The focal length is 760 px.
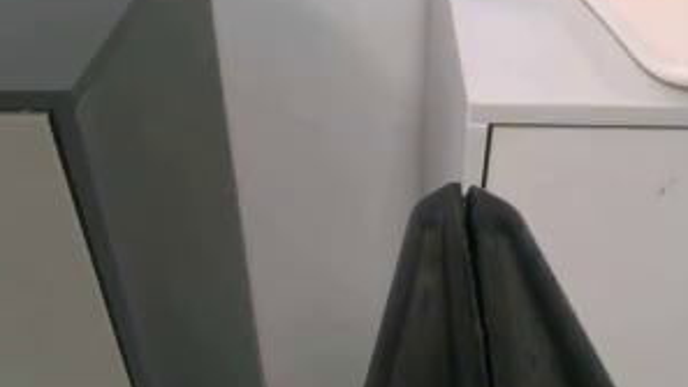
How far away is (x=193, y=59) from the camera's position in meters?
0.552

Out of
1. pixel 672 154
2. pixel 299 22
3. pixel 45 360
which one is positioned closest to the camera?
pixel 672 154

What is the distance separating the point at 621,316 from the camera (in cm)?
37.7

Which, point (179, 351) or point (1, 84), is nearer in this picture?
point (1, 84)

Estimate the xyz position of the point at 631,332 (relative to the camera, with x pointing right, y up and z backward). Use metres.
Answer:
(0.153, -0.074, -0.384)

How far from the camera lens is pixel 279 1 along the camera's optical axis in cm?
59.1

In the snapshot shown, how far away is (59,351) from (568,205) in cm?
29.7

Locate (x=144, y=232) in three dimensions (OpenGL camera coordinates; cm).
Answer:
(-11.7, -2.4, -45.9)

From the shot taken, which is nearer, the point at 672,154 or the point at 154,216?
the point at 672,154

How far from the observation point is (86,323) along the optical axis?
0.430 metres

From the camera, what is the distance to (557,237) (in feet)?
1.151

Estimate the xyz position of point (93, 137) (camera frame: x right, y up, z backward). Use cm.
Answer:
(-12.3, 2.7, -38.6)

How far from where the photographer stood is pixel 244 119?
0.653 metres

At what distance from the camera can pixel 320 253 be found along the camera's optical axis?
0.729 metres

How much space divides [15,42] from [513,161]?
0.833ft

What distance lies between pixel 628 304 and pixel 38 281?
310 millimetres

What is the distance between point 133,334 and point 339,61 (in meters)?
0.283

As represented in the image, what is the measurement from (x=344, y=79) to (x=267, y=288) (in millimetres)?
242

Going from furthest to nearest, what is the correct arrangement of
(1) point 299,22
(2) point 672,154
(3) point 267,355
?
1. (3) point 267,355
2. (1) point 299,22
3. (2) point 672,154

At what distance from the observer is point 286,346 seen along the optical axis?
2.637 feet

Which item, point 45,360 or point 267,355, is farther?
point 267,355

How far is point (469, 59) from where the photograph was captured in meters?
0.352

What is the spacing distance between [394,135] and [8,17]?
12.86 inches
